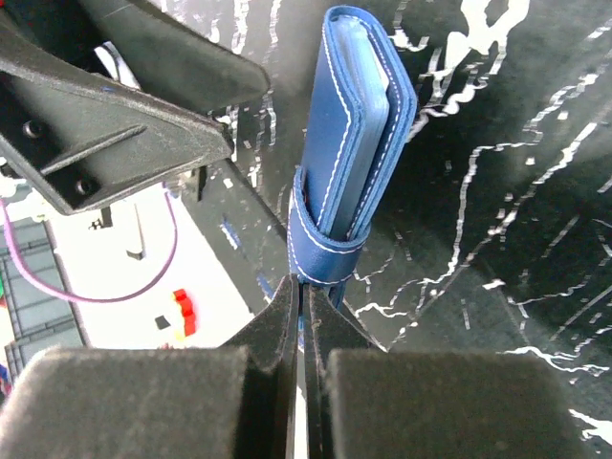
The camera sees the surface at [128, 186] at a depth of 169 mm.
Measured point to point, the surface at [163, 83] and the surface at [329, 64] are 136 mm apart.
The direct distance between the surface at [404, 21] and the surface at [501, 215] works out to 88 mm.
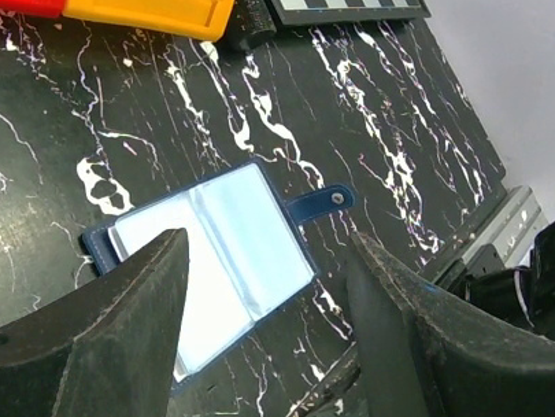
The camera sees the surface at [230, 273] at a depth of 349 mm.
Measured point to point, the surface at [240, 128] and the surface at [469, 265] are 310 mm apart.
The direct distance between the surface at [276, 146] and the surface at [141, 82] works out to 122 mm.
